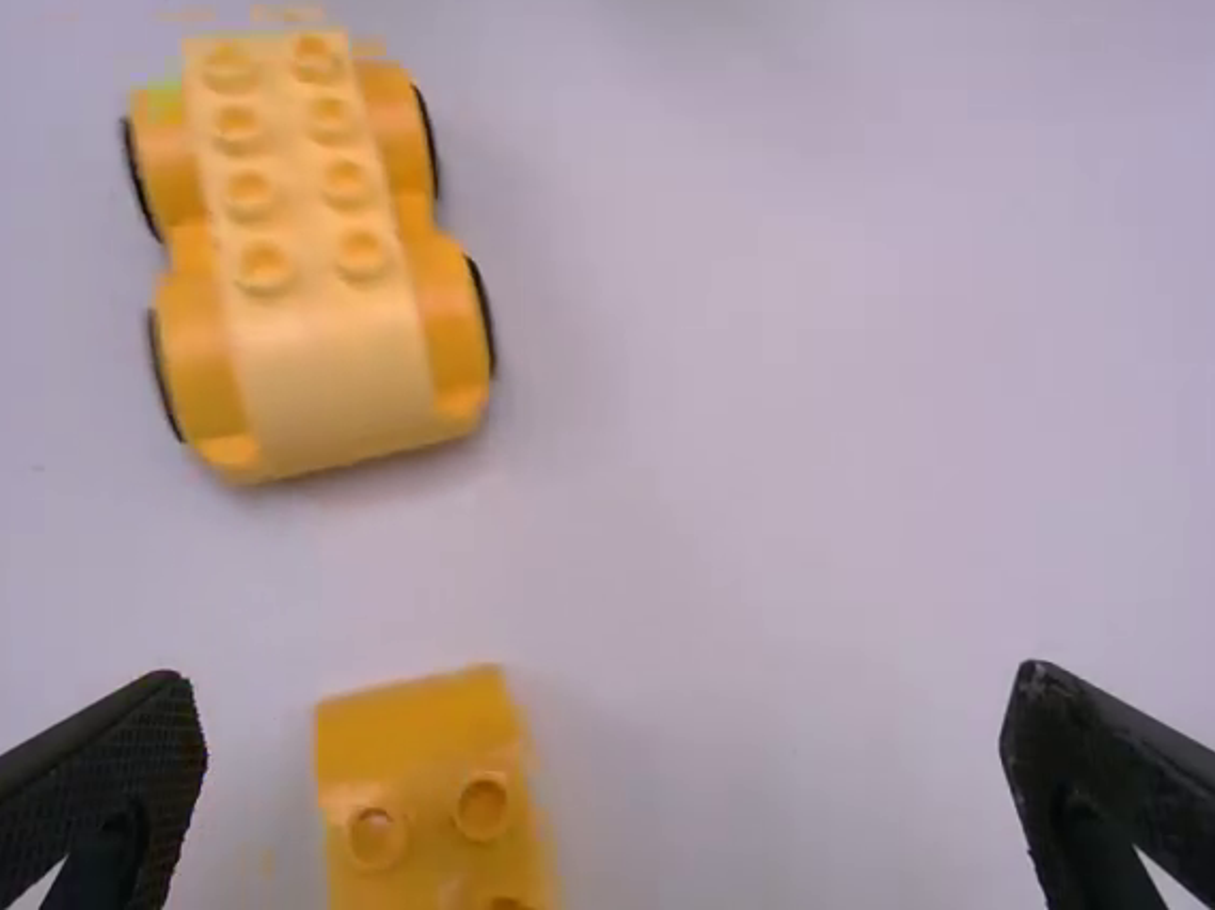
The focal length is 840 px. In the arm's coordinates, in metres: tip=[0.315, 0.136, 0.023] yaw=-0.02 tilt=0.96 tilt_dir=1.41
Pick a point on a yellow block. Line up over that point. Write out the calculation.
Yellow block: at (423, 761)
Going straight down, the gripper lands at: (534, 765)
Offset right in the picture: about -0.020 m
Offset up in the picture: about -0.001 m
Picture right, in the arm's axes = (cos(yaw), sin(yaw)) = (cos(-0.02), sin(-0.02)) = (1.000, -0.020)
Picture up, in the arm's axes = (-sin(yaw), cos(yaw)) = (0.020, 1.000)
Move = offset right * picture right + offset up * picture up = -0.020 * (1.000, -0.020) + (-0.001) * (0.020, 1.000) = (-0.020, -0.001) m
Goal = tip + move = (0.315, 0.136) + (-0.020, -0.001) = (0.295, 0.135) m
Distance to move = sqrt((-0.020)^2 + (-0.001)^2) = 0.02002 m
Already lined up (within 0.02 m)? 0.02002 >= 0.02, so no
